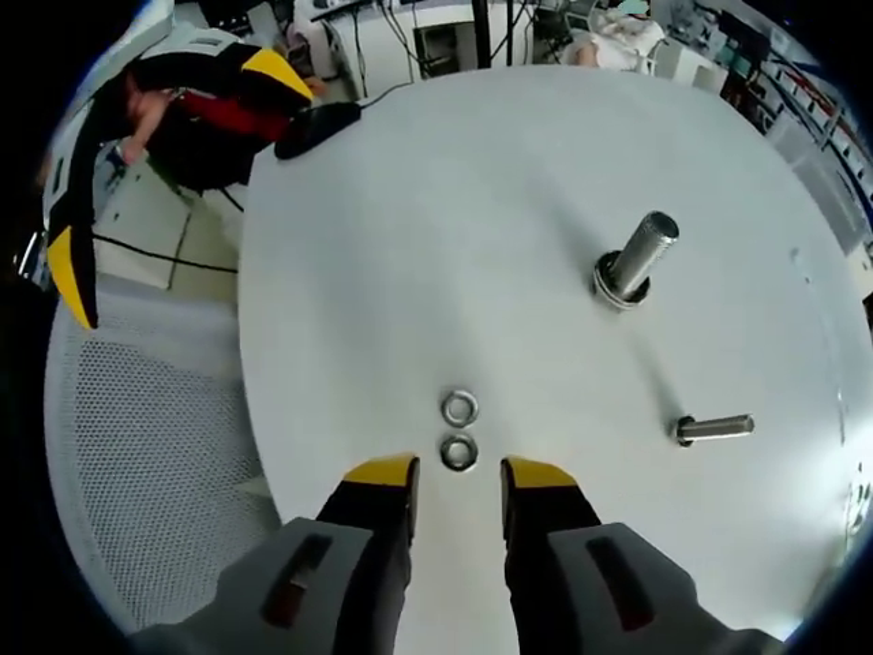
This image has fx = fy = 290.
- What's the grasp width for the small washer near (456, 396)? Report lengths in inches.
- about 0.8 in
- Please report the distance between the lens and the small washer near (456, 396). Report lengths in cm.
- about 14.9 cm
